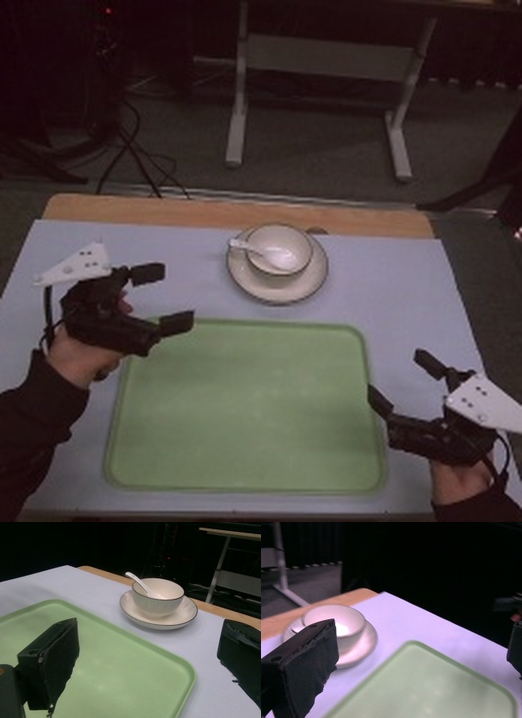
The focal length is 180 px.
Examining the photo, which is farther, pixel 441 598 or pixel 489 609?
pixel 441 598

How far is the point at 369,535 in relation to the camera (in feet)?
4.630

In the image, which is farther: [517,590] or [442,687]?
[517,590]

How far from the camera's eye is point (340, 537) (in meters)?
2.505

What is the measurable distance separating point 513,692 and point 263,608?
5.845ft

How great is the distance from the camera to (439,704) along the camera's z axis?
0.312 meters

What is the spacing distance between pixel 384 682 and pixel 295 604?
158.9cm

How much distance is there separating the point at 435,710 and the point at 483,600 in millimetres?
947

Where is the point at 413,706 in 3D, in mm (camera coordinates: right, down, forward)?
(38, 148, 302)

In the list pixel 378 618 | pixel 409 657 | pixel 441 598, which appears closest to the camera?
pixel 409 657

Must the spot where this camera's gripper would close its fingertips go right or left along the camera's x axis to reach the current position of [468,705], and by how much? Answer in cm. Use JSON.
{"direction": "right", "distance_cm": 12.6}

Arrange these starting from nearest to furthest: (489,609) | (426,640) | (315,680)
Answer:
(315,680) < (426,640) < (489,609)

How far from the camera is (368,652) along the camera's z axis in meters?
0.363

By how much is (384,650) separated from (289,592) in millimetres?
1630

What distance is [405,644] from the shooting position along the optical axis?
42.7cm

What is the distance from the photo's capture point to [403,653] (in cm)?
40.9

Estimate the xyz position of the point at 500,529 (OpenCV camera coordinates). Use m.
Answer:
(0.592, -0.487, 0.902)

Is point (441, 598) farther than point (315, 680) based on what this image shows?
Yes

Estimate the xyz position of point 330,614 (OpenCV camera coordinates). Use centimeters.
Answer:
(-12.8, -1.1, 38.8)

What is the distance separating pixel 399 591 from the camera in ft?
4.669

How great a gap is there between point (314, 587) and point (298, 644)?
208.2cm

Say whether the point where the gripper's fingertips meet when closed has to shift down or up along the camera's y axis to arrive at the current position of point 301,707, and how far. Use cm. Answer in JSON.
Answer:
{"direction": "down", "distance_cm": 2.4}

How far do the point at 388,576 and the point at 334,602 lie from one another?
918 millimetres

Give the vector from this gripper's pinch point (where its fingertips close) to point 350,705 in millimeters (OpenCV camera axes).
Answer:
(-84, 127, 173)

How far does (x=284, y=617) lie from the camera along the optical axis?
48.2 cm

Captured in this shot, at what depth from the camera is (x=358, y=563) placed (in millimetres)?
1525

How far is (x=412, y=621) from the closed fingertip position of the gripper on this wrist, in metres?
0.432
